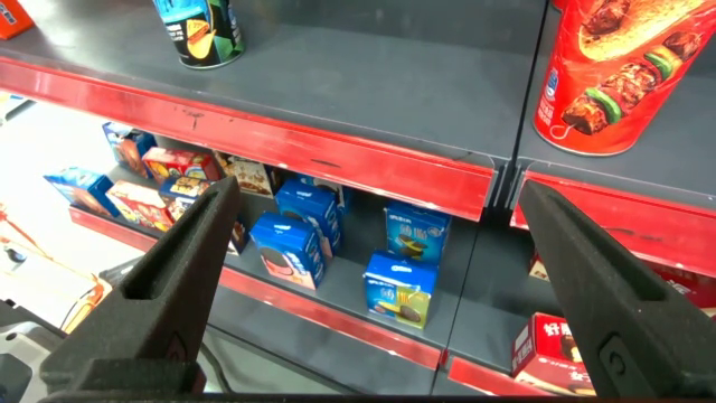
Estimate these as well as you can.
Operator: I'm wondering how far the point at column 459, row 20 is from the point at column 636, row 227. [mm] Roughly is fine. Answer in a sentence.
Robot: In the real scene, the point at column 636, row 227 and the point at column 459, row 20 are separated by 272 mm, point to point.
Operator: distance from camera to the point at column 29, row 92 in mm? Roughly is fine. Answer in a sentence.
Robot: Along the camera's viewing axis, the point at column 29, row 92 is 404 mm out.
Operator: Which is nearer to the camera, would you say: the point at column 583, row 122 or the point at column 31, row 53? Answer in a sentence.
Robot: Between the point at column 583, row 122 and the point at column 31, row 53, the one closer to the camera is the point at column 583, row 122.
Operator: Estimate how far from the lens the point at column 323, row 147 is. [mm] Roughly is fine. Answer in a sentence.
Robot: The range from the camera to the point at column 323, row 147 is 310 mm.
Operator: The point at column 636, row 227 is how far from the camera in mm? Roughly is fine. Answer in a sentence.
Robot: The distance between the lens and the point at column 636, row 227 is 274 mm.
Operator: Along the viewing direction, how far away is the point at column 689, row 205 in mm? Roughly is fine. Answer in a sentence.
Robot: From the lens, the point at column 689, row 205 is about 255 mm away.
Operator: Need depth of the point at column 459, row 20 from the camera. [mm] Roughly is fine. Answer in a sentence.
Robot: As far as I can tell, the point at column 459, row 20 is 403 mm from the camera.
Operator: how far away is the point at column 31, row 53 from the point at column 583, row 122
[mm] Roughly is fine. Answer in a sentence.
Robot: From the point at column 583, row 122 to the point at column 31, row 53 it is 561 mm.
